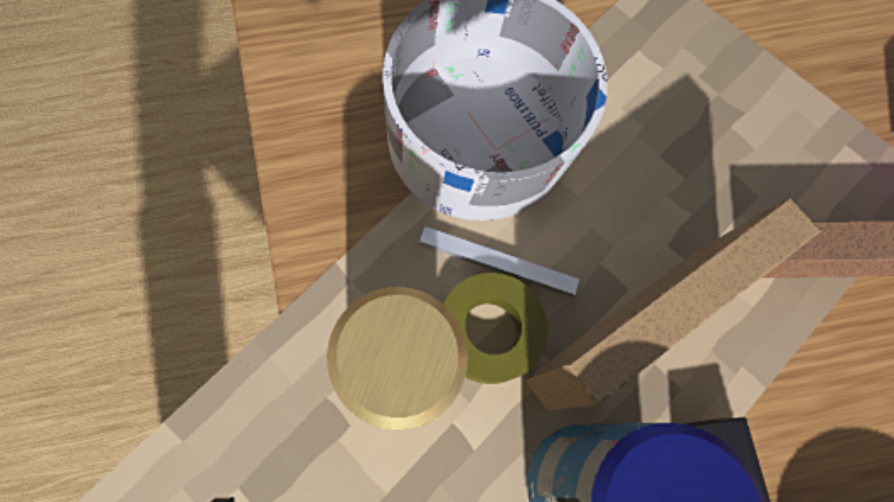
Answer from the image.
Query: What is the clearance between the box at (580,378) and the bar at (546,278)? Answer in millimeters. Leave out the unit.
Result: 22
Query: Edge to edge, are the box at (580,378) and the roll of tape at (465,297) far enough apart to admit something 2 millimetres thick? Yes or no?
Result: yes
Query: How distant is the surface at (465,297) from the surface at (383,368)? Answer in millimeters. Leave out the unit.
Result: 133
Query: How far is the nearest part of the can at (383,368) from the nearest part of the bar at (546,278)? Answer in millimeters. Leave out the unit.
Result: 55
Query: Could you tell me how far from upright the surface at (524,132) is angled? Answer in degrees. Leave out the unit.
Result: 90
